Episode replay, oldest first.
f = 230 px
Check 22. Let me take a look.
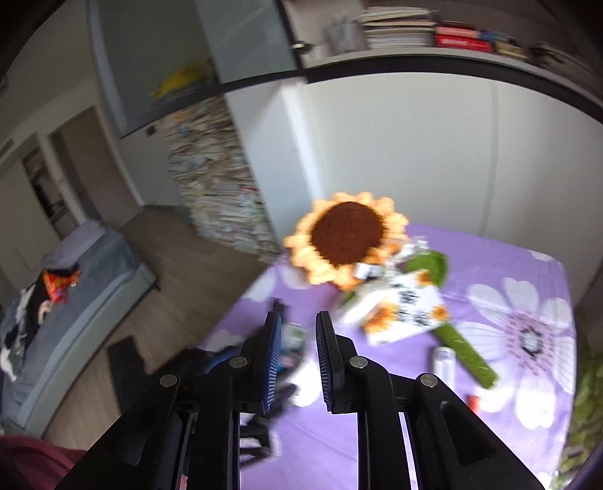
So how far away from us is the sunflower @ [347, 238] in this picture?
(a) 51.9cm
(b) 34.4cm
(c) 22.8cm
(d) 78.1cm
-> b
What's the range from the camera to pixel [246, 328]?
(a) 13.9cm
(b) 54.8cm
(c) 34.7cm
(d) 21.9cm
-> c
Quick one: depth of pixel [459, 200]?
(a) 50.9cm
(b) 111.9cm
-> a
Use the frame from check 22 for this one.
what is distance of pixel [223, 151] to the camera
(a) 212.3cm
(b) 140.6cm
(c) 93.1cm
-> c
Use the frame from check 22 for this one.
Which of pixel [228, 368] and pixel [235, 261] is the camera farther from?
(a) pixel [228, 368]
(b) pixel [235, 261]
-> b
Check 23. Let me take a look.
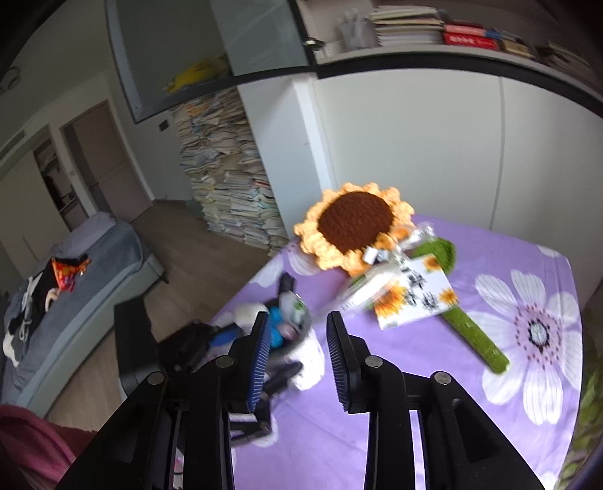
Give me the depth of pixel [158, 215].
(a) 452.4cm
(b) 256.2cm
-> b
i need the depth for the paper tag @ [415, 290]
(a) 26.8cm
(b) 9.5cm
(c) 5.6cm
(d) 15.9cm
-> a
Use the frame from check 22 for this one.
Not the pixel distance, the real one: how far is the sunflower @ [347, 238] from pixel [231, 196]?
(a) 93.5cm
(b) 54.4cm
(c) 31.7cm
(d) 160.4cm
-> a
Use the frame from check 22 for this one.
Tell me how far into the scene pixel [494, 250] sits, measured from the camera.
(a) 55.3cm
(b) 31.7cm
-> b
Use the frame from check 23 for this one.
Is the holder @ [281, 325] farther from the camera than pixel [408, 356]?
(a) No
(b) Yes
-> a
